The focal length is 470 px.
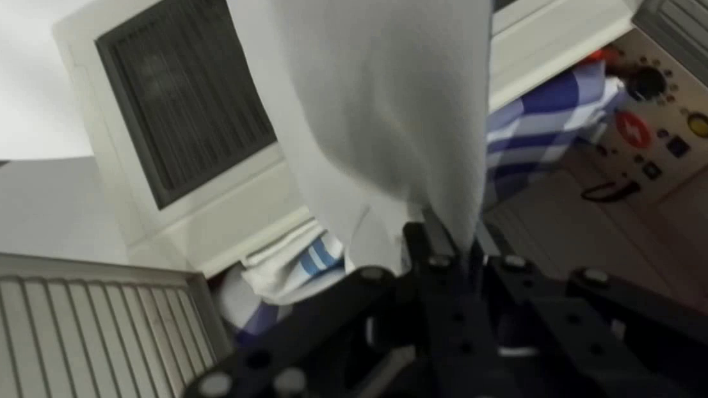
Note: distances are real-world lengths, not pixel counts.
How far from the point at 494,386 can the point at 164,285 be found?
0.31 meters

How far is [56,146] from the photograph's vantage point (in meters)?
0.58

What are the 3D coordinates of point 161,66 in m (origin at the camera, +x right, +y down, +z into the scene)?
(-0.170, -0.117, 0.416)

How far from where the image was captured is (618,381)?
0.08 m

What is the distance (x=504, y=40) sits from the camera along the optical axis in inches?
12.49

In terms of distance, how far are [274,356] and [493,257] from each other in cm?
7.1

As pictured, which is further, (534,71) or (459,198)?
(534,71)

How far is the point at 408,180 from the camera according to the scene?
0.16 meters

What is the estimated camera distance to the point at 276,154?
34.8cm

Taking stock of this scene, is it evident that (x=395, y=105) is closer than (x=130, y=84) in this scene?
Yes

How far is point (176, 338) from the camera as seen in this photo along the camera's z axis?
1.079 feet

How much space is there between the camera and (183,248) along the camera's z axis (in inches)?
13.70

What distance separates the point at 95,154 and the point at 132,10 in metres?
0.14

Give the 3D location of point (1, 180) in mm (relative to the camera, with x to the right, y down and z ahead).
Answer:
(-623, -34, 843)

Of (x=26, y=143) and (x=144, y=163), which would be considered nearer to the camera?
(x=144, y=163)

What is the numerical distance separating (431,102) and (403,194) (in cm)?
3.9

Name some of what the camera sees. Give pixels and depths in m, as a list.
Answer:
- blue-and-white checked cloth (536, 117): 0.376 m

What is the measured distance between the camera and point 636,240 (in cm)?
56.2
